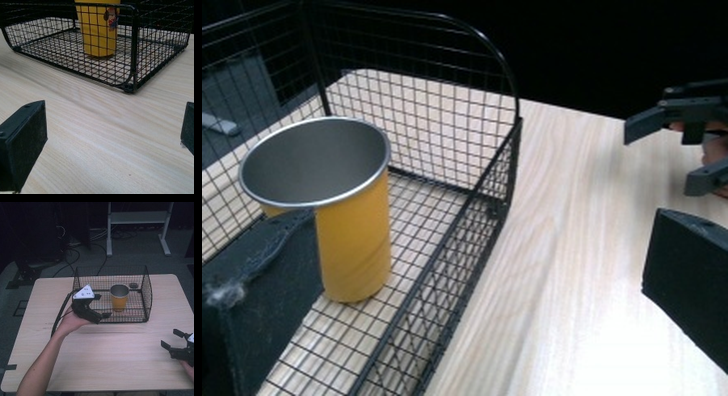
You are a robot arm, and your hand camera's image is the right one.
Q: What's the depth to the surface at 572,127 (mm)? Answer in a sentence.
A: Looking through the camera, the surface at 572,127 is about 461 millimeters away.
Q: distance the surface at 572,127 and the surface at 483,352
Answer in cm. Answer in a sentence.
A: Measured in 3D, the distance from the surface at 572,127 to the surface at 483,352 is 31.5 centimeters.
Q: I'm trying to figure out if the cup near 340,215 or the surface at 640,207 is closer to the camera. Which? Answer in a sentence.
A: The cup near 340,215 and the surface at 640,207 differ in depth, and the closer of them is the cup near 340,215.
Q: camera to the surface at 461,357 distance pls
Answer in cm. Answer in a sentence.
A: The distance between the lens and the surface at 461,357 is 24.5 centimeters.
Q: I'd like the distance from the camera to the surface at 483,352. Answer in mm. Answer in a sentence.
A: The z-distance from the camera to the surface at 483,352 is 247 millimeters.
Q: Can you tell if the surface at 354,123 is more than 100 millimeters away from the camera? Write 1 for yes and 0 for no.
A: 1
